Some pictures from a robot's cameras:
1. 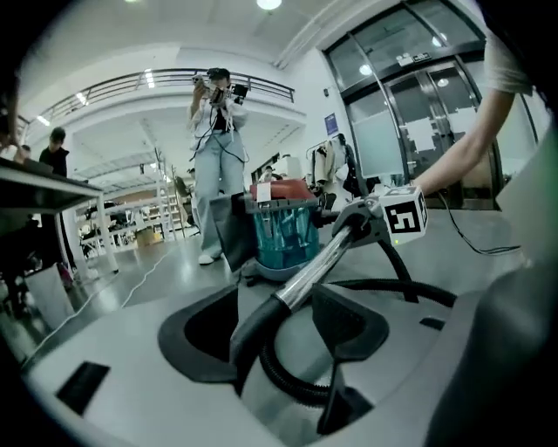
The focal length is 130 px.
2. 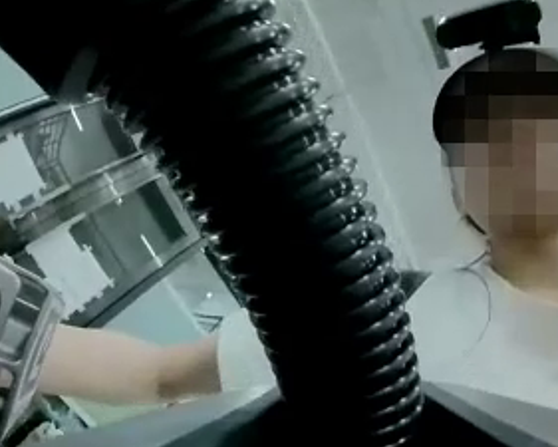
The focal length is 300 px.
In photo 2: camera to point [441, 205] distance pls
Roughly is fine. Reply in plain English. Maybe 417 cm.
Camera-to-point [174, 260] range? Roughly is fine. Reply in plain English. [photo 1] That's 97 cm.
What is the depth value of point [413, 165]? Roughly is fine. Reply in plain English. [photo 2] I'd estimate 410 cm.
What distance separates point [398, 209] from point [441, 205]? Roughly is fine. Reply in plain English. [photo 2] Estimated: 71 cm.
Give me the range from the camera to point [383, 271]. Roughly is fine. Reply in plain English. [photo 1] It's roughly 48 cm from the lens.
